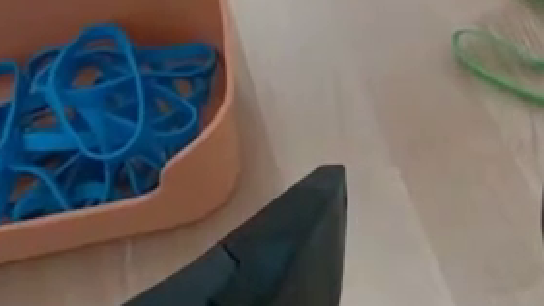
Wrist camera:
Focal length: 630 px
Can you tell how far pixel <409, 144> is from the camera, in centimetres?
26

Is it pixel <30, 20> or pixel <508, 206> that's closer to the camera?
pixel <508, 206>

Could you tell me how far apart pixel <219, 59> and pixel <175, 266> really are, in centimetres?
9

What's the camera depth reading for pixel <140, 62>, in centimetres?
27

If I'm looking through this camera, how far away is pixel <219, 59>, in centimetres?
28

